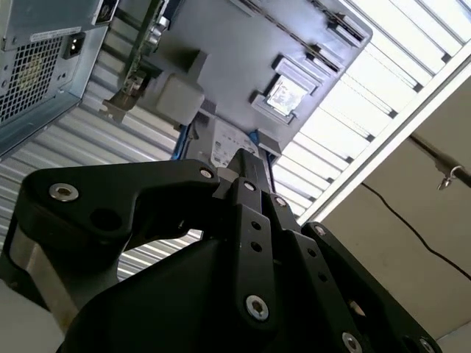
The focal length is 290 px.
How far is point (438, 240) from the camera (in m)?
1.585
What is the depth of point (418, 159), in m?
1.296
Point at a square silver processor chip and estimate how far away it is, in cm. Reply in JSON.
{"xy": [287, 93], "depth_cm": 33.1}
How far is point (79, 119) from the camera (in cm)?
36.4
